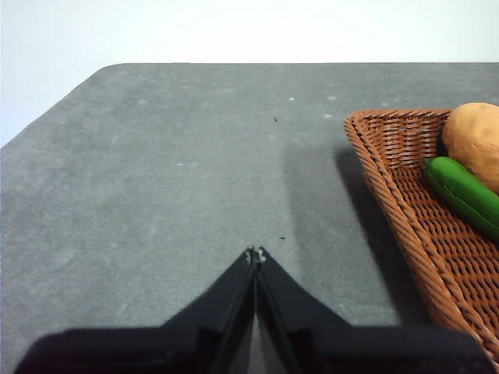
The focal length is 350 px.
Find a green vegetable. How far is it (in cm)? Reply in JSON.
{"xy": [454, 185], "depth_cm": 30.7}
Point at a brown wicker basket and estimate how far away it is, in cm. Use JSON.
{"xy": [453, 261], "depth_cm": 26.6}
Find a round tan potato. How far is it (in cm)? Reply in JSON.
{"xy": [472, 125], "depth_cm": 32.1}
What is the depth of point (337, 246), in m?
0.29
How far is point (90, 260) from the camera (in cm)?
28.1
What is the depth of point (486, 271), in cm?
25.6
